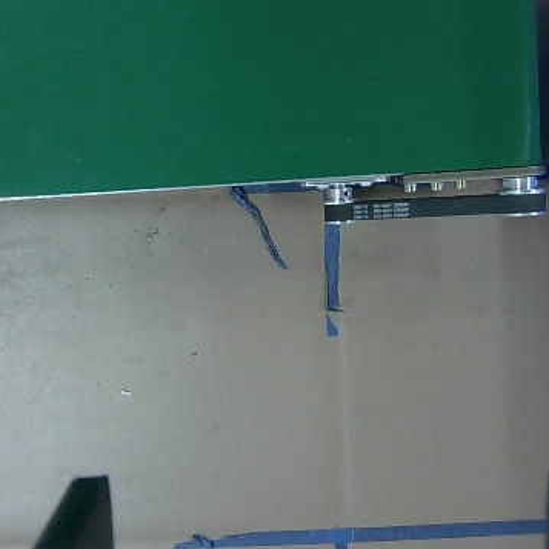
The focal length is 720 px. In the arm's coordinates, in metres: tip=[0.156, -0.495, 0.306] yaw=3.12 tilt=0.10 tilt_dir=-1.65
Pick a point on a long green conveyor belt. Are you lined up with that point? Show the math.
Long green conveyor belt: pixel (346, 36)
Going straight down, the gripper lands at: (290, 312)
Offset right in the picture ≈ 0.033 m
Offset up in the picture ≈ 0.160 m
Picture right, in the arm's axes = (cos(yaw), sin(yaw)) = (cos(3.12), sin(3.12)) = (-1.000, 0.022)
Picture up, in the arm's axes = (-sin(yaw), cos(yaw)) = (-0.022, -1.000)
Move = offset right · picture right + offset up · picture up = 0.033 · (-1.000, 0.022) + 0.160 · (-0.022, -1.000) = (-0.037, -0.159) m
Goal = tip + move = (0.156, -0.495) + (-0.037, -0.159) = (0.119, -0.654) m
Distance to move = √((-0.037)² + (-0.159)²) = 0.163 m
Lined up (within 0.02 m)? 0.163 ≥ 0.02, so no
